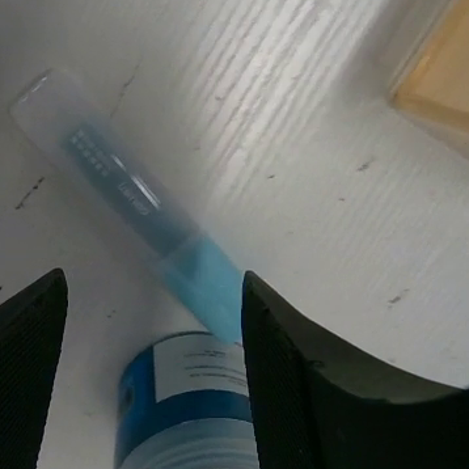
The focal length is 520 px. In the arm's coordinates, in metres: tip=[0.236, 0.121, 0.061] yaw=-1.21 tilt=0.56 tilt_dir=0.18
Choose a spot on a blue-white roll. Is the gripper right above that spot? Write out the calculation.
Blue-white roll: at (186, 452)
Where the gripper would land: (145, 239)
Error right in the image ~ 0.009 m
Error up in the image ~ -0.050 m
Image right, in the arm's axes = (cos(yaw), sin(yaw)) = (cos(-1.21), sin(-1.21)) = (0.353, -0.936)
Image up, in the arm's axes = (-sin(yaw), cos(yaw)) = (0.936, 0.353)
Move = error right * image right + error up * image up = 0.009 * (0.353, -0.936) + (-0.050) * (0.936, 0.353) = (-0.044, -0.026) m
Goal = tip + move = (0.236, 0.121) + (-0.044, -0.026) = (0.192, 0.095) m
Distance to move = sqrt((-0.044)**2 + (-0.026)**2) = 0.051 m
Lined up (within 0.02 m)? 0.051 >= 0.02, so no
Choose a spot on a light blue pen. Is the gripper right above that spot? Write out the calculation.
Light blue pen: at (58, 118)
Where the gripper would land: (145, 239)
Error right in the image ~ -0.029 m
Error up in the image ~ 0.041 m
Image right, in the arm's axes = (cos(yaw), sin(yaw)) = (cos(-1.21), sin(-1.21)) = (0.353, -0.936)
Image up, in the arm's axes = (-sin(yaw), cos(yaw)) = (0.936, 0.353)
Move = error right * image right + error up * image up = -0.029 * (0.353, -0.936) + 0.041 * (0.936, 0.353) = (0.028, 0.042) m
Goal = tip + move = (0.236, 0.121) + (0.028, 0.042) = (0.264, 0.163) m
Distance to move = sqrt(0.028**2 + 0.042**2) = 0.050 m
Lined up (within 0.02 m)? 0.050 >= 0.02, so no
